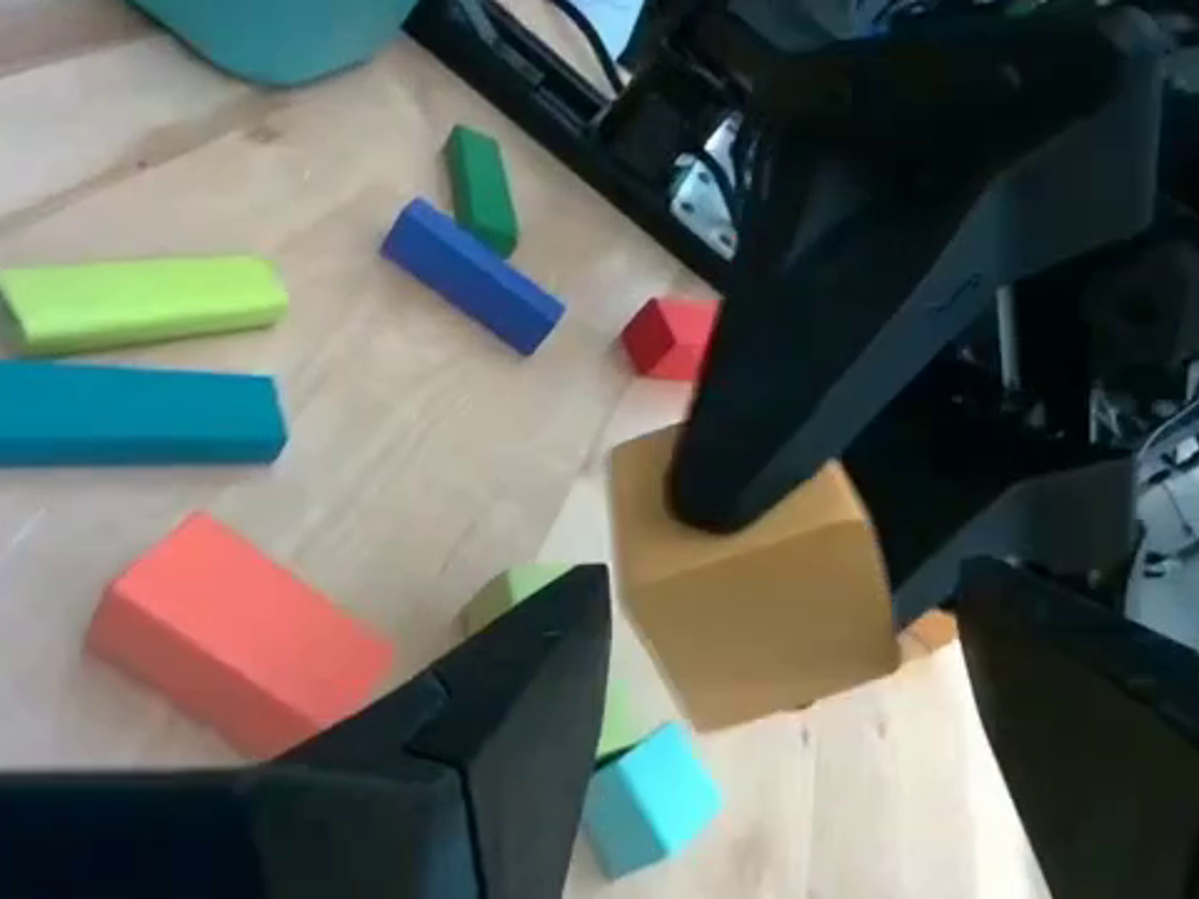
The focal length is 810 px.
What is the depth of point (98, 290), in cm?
22.9
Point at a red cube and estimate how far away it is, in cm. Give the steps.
Pixel: (673, 325)
Edges: (662, 379), (672, 297)
Span in pixels = √((672 - 662)² + (379 - 297)²) = 83 px
True span ≈ 4.0 cm
Distance = focal length × true span / span in pixels = 810 × 4.0 / 83 = 39.0 cm
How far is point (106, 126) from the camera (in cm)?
28.0
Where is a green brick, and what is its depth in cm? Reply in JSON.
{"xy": [106, 303], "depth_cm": 22.8}
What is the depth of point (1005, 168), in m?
0.103
